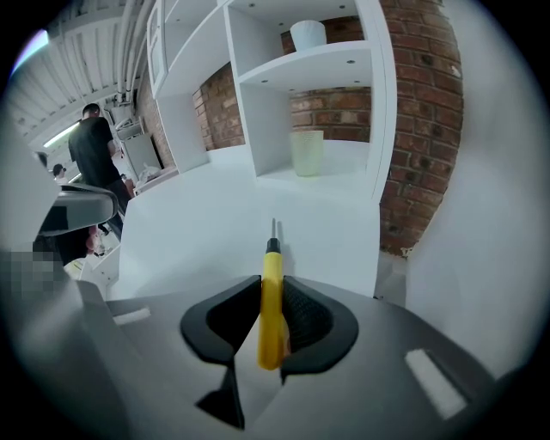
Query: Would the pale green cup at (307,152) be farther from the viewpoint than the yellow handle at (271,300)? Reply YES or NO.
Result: YES
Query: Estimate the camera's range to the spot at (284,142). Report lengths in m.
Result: 0.392
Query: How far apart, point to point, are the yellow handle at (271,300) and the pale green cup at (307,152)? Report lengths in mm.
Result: 274
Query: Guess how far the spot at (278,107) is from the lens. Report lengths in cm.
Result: 32.0
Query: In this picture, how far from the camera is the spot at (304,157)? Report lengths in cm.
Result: 26.8
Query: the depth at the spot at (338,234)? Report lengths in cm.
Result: 16.2
